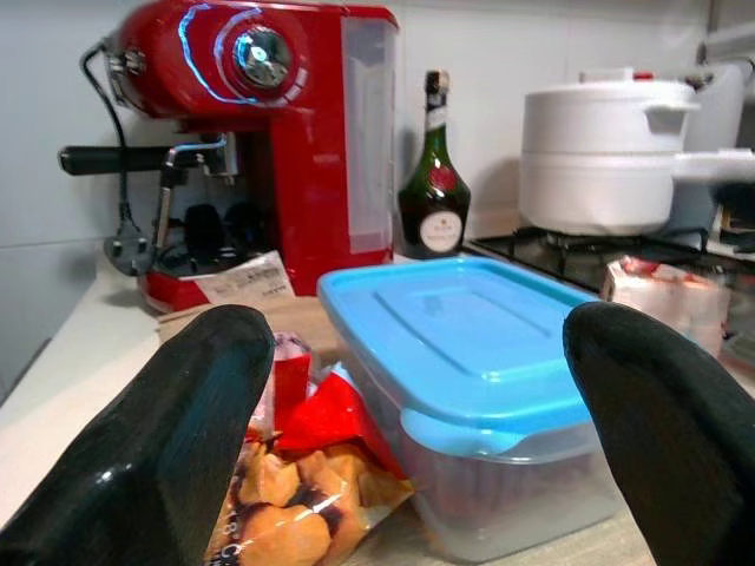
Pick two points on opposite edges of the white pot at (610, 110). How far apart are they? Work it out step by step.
True size ≈ 8.0 cm
Edge pixels: (610, 80), (610, 152)
Size in the image = 152 − 80 = 72 px
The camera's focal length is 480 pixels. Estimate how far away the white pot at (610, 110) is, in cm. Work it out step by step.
Depth = focal length × true size / size in the image = 480 × 8.0 / 72 = 53.3 cm
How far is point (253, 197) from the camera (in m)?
0.555
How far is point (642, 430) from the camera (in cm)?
7.4
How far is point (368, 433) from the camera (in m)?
0.201
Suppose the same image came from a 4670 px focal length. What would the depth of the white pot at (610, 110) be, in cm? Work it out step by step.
Depth = focal length × true size / size in the image = 4670 × 8.0 / 72 = 518.9 cm
